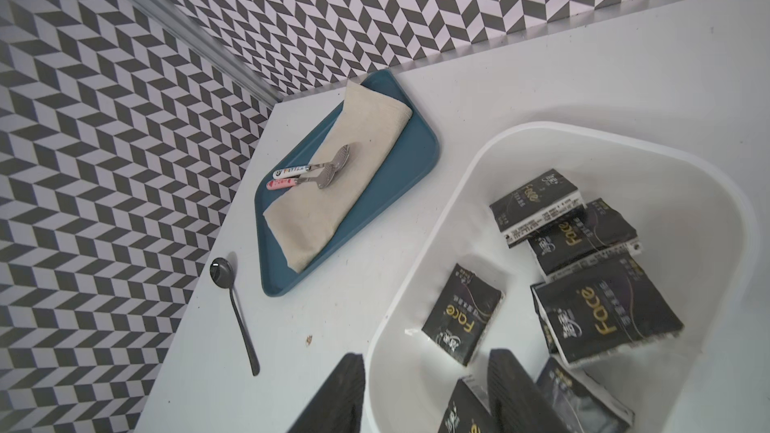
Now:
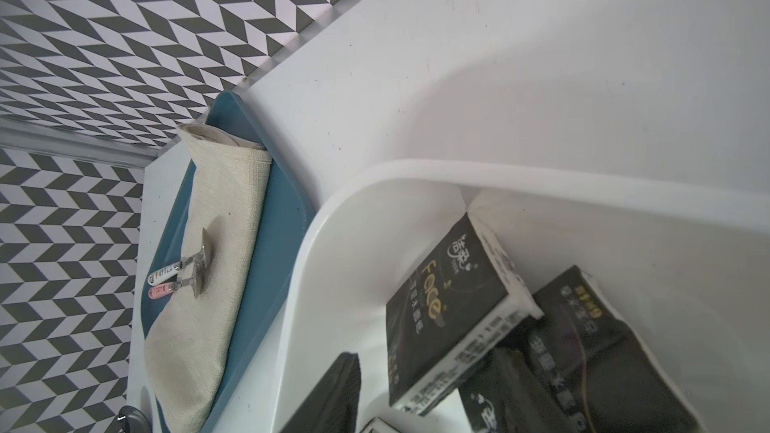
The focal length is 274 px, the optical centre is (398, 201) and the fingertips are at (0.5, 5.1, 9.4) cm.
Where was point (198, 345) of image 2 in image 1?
[313, 218]
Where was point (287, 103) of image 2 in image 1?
[428, 88]
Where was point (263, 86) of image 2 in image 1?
[410, 75]
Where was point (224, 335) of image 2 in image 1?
[343, 212]
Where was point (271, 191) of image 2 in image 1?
[405, 133]
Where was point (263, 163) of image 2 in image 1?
[407, 115]
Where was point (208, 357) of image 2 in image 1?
[324, 225]
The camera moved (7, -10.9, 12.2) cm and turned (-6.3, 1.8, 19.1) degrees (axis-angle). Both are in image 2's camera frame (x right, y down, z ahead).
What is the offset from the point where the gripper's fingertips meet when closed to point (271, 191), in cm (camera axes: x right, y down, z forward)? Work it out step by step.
Same point in image 1: (405, 133)
Lens distortion: small
Without the rotation = (405, 133) rotated by (6.3, -1.8, -19.1) degrees = (368, 103)
Parallax in x = 368 - 271 = 97 px
Pixels from centre = 368 - 398 = -30 px
Depth = (focal length · move right - pixels from centre · move ahead) / parallax = (274 · 7 - (-30) · 12.2) / 97 = (1918 - (-366)) / 97 = 2284 / 97 = 23.5 cm
Right of the camera = (x - centre x) · depth / focal length = (271 - 398) · 23.5 / 274 = -10.9 cm
Down from the camera = (y - centre y) · depth / focal length = (191 - 201) · 23.5 / 274 = -0.9 cm
Offset = (right, down, depth) - fingertips = (-10.9, -0.9, 23.5) - (0.5, 5.1, 9.4) = (-11.4, -6.0, 14.1) cm
Between the fingers? no
